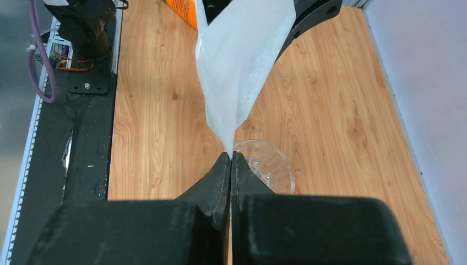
(1) Is 10 cm more than the distance from the fingertips to the paper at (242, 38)? (Y/N)
Solution: Y.
